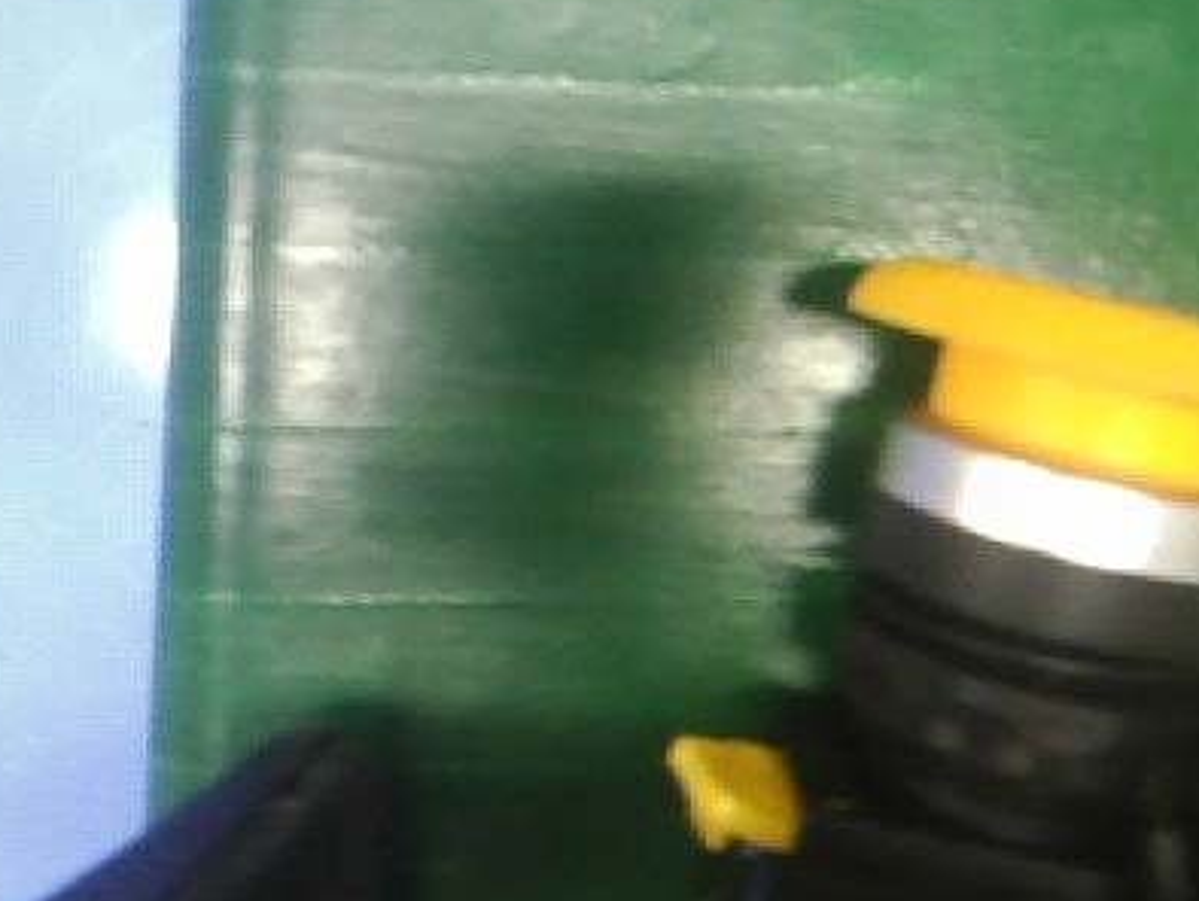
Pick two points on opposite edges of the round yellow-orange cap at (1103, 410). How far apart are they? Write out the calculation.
True size: about 1.2 cm
Edges: (1089, 474), (1129, 302)
Size in pixels = sqrt((1129 - 1089)^2 + (474 - 302)^2) = 177 px
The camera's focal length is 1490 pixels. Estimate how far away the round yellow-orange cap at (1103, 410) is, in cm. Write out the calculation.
Depth = focal length * true size / size in pixels = 1490 * 1.2 / 177 = 10.1 cm
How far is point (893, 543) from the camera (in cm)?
10.4
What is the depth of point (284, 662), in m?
0.13
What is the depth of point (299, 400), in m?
0.13
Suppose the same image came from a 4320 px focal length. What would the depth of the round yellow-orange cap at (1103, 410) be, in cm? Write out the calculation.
Depth = focal length * true size / size in pixels = 4320 * 1.2 / 177 = 29.3 cm
